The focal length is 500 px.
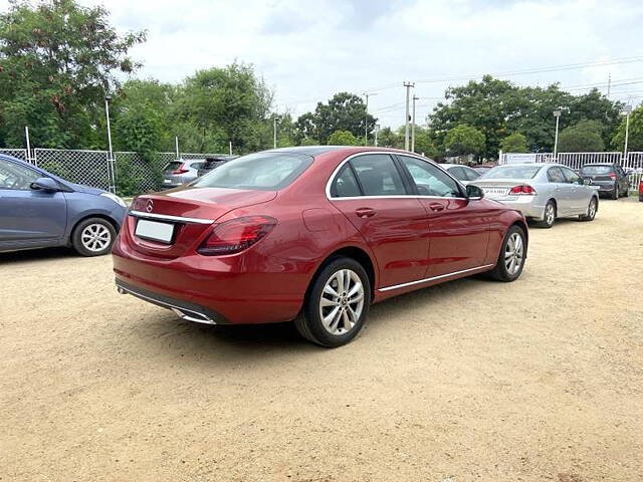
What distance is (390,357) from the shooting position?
3.67 meters

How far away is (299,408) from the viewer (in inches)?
116

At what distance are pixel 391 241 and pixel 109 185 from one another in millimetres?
15026

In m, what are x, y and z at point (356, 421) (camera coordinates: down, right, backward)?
(1.00, 0.19, -2.80)

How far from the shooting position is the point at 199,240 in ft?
10.8

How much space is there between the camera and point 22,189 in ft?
22.0

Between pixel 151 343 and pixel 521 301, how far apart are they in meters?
3.57

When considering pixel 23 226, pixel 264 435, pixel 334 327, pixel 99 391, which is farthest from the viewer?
pixel 23 226

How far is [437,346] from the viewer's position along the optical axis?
3.88 meters

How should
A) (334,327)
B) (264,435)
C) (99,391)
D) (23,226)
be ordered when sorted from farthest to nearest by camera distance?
(23,226)
(334,327)
(99,391)
(264,435)

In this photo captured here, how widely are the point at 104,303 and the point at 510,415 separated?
392cm

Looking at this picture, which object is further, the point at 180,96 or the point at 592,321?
the point at 180,96

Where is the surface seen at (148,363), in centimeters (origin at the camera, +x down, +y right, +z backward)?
(87, -123, -358)

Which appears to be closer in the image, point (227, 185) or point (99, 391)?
point (99, 391)

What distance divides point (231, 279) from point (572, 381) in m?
2.33

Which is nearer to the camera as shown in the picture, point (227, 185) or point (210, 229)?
point (210, 229)

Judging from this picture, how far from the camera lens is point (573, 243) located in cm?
884

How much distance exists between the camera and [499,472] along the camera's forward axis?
2371 millimetres

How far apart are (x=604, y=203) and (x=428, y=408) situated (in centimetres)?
1825

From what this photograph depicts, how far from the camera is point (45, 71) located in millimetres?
17609

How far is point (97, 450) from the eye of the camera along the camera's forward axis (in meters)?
2.52

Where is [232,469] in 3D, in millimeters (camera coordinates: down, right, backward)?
(1077, -419, -2375)

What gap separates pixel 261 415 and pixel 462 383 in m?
1.32
